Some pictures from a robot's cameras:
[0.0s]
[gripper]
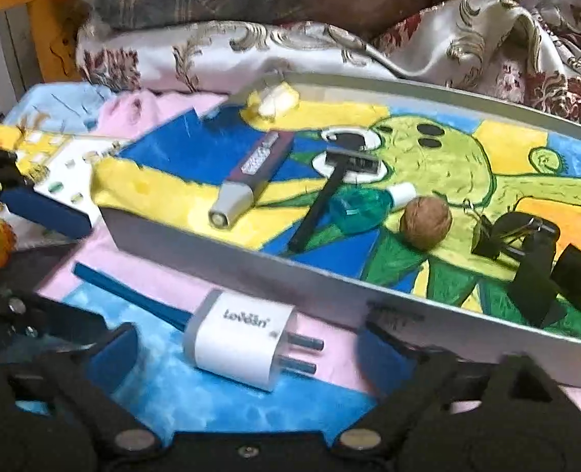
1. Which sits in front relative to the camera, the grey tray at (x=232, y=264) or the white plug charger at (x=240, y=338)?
white plug charger
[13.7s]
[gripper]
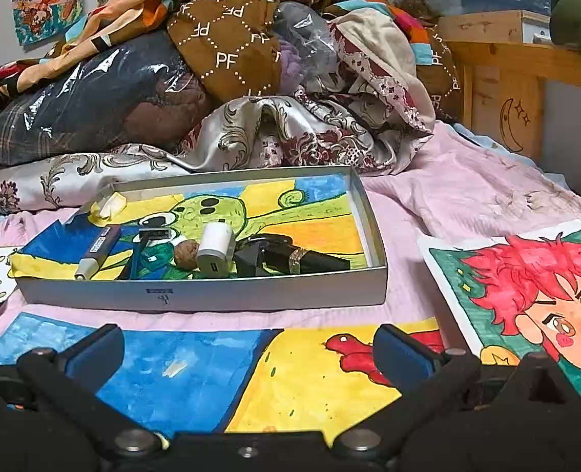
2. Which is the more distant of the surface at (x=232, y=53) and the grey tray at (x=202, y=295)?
surface at (x=232, y=53)
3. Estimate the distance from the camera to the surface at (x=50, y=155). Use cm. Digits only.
56
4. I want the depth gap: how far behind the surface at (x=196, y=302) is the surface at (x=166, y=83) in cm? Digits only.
24
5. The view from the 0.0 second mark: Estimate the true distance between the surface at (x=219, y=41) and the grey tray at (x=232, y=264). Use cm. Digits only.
32
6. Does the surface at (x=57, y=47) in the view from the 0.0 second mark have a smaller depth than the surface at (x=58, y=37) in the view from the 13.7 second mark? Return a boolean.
true
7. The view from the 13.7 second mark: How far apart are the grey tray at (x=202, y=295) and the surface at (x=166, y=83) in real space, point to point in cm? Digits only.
40
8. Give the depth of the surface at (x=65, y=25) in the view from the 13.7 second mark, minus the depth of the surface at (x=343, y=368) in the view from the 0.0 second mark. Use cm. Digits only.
105
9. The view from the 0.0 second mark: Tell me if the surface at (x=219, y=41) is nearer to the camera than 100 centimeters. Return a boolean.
true
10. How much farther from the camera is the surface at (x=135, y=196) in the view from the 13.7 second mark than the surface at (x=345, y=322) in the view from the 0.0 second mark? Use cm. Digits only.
37
